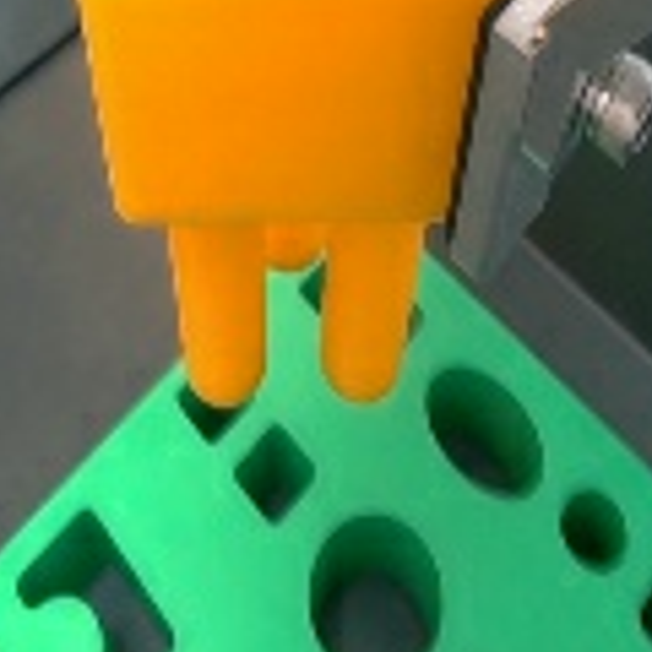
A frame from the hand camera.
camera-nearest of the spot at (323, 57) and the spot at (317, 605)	the spot at (323, 57)
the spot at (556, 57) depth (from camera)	106 millimeters
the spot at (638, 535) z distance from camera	354 millimeters
